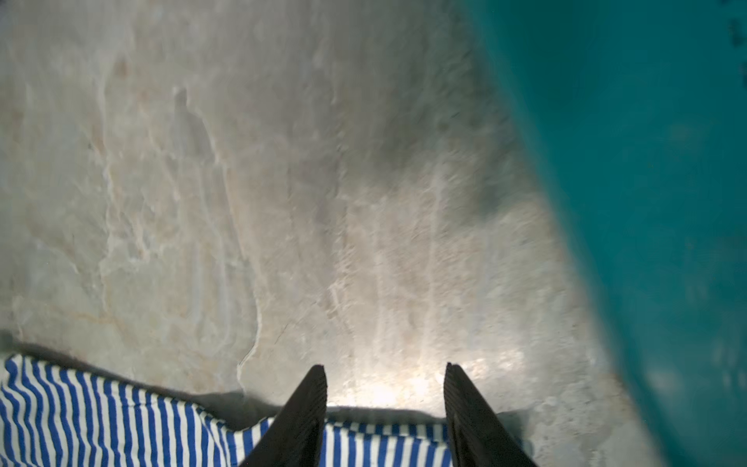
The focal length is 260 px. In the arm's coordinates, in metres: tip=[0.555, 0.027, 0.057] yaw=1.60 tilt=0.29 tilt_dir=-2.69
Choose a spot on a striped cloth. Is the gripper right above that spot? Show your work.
Striped cloth: at (76, 417)
Going straight down, the gripper lands at: (391, 312)
Offset right in the picture ≈ -0.220 m
Offset up in the picture ≈ -0.089 m
Picture right, in the arm's axes = (cos(yaw), sin(yaw)) = (cos(1.60), sin(1.60)) = (-0.029, 1.000)
Picture up, in the arm's axes = (-sin(yaw), cos(yaw)) = (-1.000, -0.029)
Move = offset right × picture right + offset up × picture up = -0.220 × (-0.029, 1.000) + (-0.089) × (-1.000, -0.029) = (0.095, -0.217) m
New position = tip + move = (0.555, 0.027) + (0.095, -0.217) = (0.650, -0.190) m
Length of the move = √(0.095² + (-0.217)²) = 0.237 m
Lined up (within 0.02 m)? 0.237 ≥ 0.02, so no
